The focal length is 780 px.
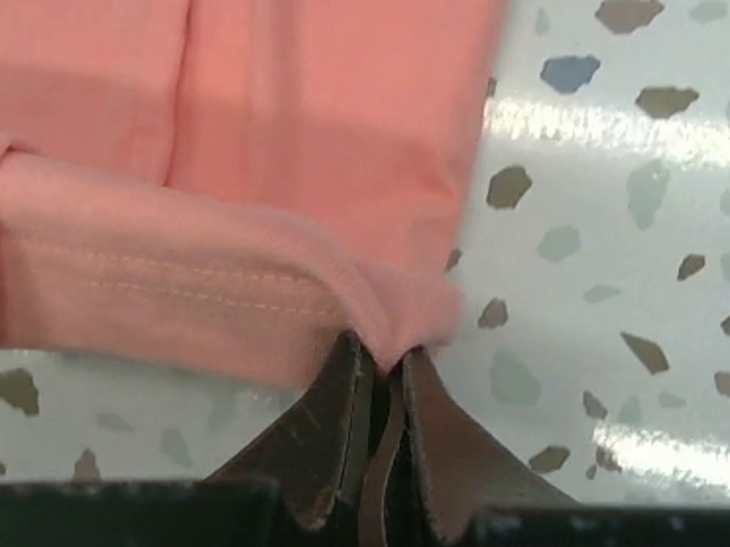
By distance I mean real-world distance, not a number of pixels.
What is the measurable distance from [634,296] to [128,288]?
16.3 cm

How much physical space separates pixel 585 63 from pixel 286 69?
0.318 ft

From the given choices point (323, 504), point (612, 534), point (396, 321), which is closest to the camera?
point (612, 534)

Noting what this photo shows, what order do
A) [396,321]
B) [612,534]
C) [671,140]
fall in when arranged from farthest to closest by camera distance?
[671,140], [396,321], [612,534]

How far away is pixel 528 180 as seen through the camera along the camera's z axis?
25.1cm

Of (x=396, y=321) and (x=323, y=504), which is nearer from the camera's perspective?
(x=323, y=504)

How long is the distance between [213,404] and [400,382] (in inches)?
6.50

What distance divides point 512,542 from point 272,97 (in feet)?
0.76

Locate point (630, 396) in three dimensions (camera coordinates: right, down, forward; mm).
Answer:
(86, 40, 249)

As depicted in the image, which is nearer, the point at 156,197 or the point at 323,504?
the point at 323,504

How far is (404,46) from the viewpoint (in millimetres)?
249

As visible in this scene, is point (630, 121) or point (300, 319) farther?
point (630, 121)

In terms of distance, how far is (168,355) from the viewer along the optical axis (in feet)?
0.54

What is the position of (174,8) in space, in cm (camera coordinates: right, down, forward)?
(-6.3, -8.8, 25.6)

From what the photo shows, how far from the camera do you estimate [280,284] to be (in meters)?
0.15

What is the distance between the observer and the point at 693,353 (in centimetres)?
24.6

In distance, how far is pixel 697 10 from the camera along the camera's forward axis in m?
0.24

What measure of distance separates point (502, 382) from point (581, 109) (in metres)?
0.09

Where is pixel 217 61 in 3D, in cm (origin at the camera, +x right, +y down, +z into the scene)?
(-4.8, -7.0, 25.6)

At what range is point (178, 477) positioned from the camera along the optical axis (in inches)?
11.01

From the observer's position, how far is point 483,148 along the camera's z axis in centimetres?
25.3

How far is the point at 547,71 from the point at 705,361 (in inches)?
4.19

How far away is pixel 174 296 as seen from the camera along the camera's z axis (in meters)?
0.15
